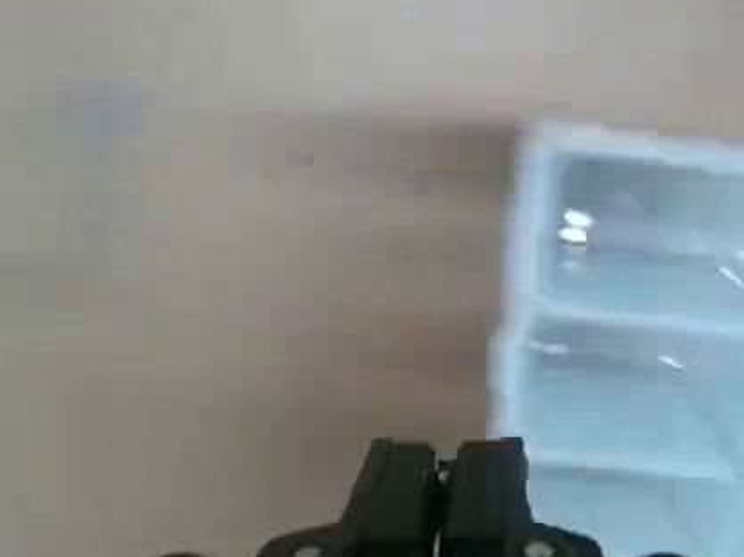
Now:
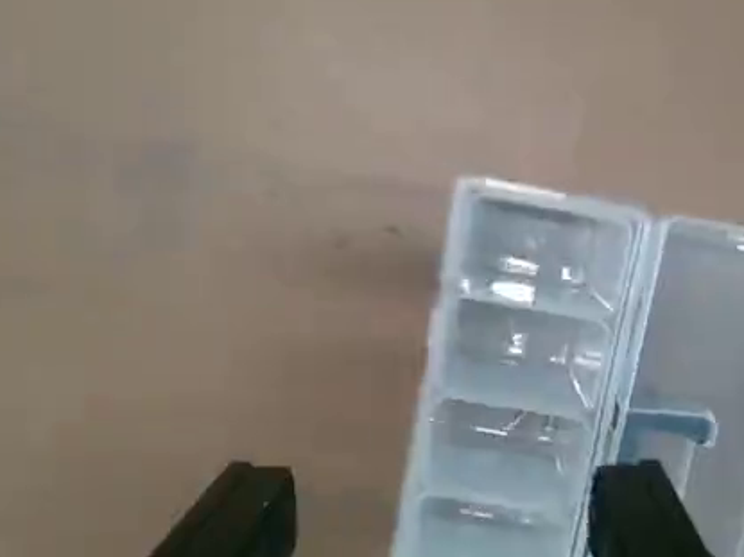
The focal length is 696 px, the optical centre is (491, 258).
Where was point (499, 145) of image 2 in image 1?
[584, 64]
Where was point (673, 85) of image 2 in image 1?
out of view
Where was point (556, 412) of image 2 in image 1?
[695, 471]
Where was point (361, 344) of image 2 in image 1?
[400, 356]
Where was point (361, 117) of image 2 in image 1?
[376, 32]
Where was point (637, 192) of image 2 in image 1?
out of view
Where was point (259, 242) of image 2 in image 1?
[245, 224]
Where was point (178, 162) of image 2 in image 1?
[118, 116]
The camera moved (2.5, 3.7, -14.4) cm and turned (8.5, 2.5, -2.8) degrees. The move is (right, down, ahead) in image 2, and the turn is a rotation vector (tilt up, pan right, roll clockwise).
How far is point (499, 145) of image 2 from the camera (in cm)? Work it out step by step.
Same point in image 1: (584, 64)
Lens distortion: small
Corrected for the turn = (584, 64) rotated by (-8.5, -2.5, 2.8) degrees = (558, 176)
Shift in x = 558 - 499 = 59 px
Pixels from centre = 558 - 491 = 67 px
Depth = (focal length * move right - pixels from centre * move ahead) / shift = (696 * 2.5 - 67 * (-14.4)) / 59 = (1740 - (-964.8)) / 59 = 2704.8 / 59 = 45.8 cm
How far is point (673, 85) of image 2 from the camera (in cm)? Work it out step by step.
Same point in image 1: out of view, so can't triangulate
Depth ~ 46.1 cm
